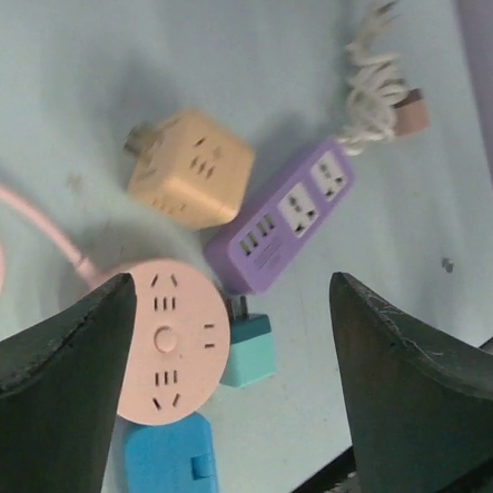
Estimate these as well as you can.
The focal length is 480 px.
where's the purple power strip relative to the fingertips? xyz in centimeters, axes x right, y down, z forward
Answer: (1.1, 0.0, 19.6)
Give me the position of the tan cube adapter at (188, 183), taking the gripper's closed fingertip point as the reference, in centimeters along the camera axes (x right, y down, z forward).
Answer: (-2.8, -4.5, 13.7)
